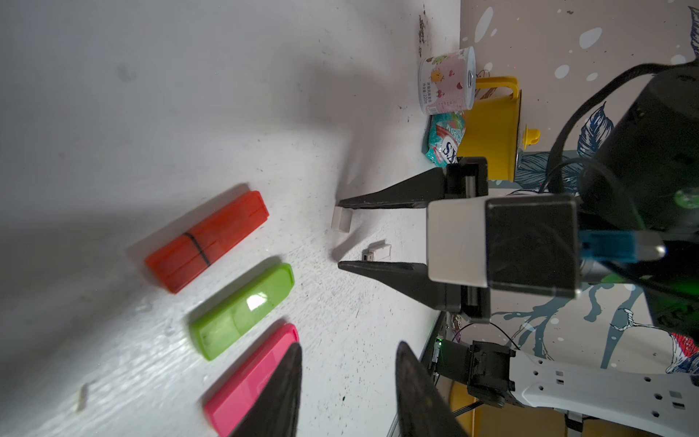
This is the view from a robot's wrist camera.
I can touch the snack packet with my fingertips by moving 152 mm right, 8 mm up and 326 mm forward.
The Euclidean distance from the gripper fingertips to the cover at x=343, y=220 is 111 mm.
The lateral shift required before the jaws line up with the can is 134 mm right.
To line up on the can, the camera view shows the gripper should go up.
